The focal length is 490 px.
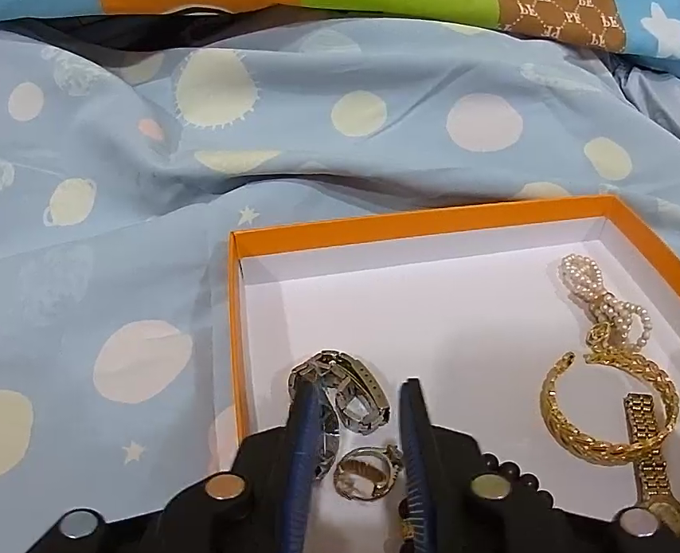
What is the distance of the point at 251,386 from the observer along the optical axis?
7.08 inches

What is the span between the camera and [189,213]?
22.9 centimetres

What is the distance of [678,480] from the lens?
0.471 ft

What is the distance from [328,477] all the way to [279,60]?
9.79 inches

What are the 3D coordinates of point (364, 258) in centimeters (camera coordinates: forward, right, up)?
(22.6, 1.1, 0.8)

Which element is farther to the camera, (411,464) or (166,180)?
(166,180)

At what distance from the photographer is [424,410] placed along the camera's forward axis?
0.339ft

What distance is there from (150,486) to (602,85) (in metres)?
0.390

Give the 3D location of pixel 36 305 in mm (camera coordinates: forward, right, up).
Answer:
(206, -148, -15)

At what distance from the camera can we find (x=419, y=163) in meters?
0.238

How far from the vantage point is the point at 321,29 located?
11.86 inches

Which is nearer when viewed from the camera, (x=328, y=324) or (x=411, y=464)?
(x=411, y=464)

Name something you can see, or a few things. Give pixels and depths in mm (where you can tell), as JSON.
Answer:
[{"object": "gold bangle", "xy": [601, 434]}, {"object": "light blue spotted quilt", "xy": [40, 307], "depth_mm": 205}, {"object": "pearl bracelet", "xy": [593, 299]}, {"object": "silver watch", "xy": [350, 386], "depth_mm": 176}, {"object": "open orange box", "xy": [422, 221], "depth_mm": 224}, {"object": "gold watch", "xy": [658, 470], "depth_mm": 147}]

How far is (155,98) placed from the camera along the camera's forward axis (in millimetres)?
315

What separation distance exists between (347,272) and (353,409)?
0.074 meters

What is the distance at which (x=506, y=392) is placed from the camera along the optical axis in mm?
180

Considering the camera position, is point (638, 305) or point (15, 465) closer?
point (15, 465)

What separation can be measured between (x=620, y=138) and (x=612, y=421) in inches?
8.01
